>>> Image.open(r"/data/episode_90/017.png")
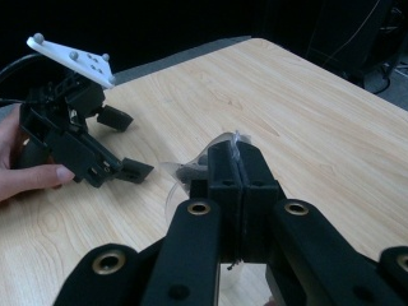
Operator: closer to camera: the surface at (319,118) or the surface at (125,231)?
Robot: the surface at (125,231)
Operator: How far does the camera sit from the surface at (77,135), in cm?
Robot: around 24.6 cm
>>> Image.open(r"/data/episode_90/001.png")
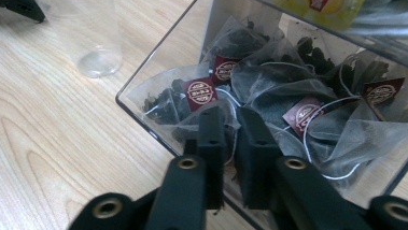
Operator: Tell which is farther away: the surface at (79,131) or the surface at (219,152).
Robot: the surface at (79,131)
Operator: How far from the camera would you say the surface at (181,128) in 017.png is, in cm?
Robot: around 37.6 cm
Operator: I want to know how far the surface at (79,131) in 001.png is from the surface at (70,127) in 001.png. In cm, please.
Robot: around 1.0 cm
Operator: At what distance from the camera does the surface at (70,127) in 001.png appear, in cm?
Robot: around 20.9 cm
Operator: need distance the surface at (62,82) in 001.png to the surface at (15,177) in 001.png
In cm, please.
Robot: around 10.4 cm
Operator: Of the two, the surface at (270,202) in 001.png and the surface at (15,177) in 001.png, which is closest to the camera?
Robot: the surface at (270,202) in 001.png
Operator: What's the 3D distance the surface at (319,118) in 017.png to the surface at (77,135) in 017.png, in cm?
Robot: around 31.7 cm
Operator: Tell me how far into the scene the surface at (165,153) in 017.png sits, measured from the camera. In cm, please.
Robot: around 34.3 cm
